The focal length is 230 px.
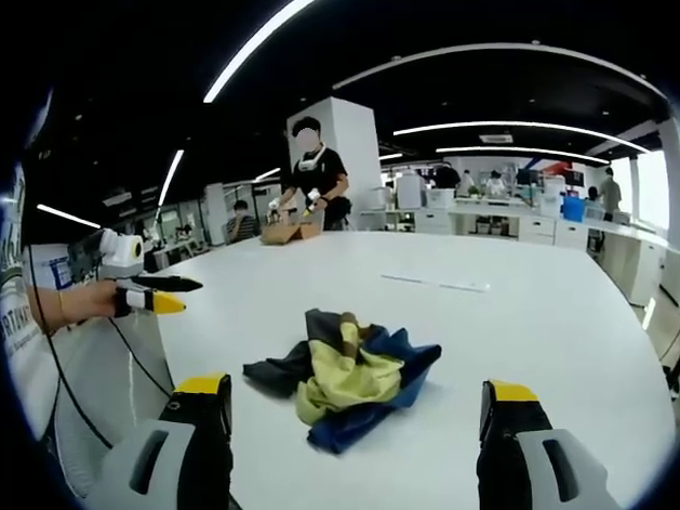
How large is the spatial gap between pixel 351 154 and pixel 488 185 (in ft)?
12.42

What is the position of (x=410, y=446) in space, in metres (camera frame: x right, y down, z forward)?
(0.068, 0.189, 0.161)

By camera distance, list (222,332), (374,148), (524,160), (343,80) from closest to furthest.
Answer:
(222,332)
(343,80)
(374,148)
(524,160)

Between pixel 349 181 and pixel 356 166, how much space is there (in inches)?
11.38

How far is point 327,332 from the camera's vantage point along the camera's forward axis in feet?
0.96

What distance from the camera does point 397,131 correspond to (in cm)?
470.7

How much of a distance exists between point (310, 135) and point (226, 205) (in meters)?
4.68

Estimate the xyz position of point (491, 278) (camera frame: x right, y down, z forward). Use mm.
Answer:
(397, 56, 507)

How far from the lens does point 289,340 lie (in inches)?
15.27

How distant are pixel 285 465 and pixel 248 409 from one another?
102mm

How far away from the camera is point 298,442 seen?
0.18 m

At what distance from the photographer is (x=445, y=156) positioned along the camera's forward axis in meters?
5.80

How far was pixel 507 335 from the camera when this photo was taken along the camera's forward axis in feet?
0.95

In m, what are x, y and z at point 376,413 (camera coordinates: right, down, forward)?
(0.037, 0.164, 0.196)

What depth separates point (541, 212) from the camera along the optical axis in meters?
1.61

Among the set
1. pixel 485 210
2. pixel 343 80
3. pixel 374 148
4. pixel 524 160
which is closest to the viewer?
pixel 485 210

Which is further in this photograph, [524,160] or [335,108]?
[524,160]

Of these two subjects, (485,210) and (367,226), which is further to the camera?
(367,226)

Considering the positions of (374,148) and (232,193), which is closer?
(374,148)

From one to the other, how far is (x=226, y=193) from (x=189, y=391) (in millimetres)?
6296

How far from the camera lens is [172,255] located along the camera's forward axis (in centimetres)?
410.8

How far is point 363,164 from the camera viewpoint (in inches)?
124.79

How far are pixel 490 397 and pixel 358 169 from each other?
329.1cm
